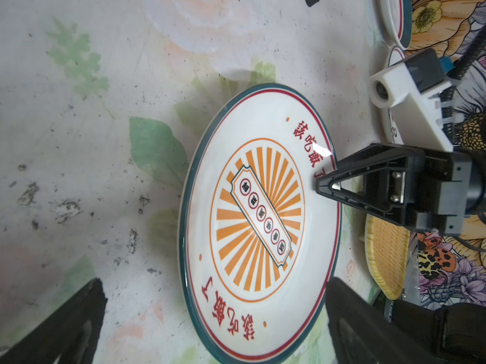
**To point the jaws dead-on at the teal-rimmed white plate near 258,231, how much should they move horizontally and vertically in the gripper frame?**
Right: 3.3 centimetres; down: 3.9 centimetres.

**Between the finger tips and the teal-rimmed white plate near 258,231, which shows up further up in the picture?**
The teal-rimmed white plate near 258,231.

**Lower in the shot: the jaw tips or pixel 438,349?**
Pixel 438,349.

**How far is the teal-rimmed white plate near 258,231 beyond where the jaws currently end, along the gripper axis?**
7.8 centimetres.

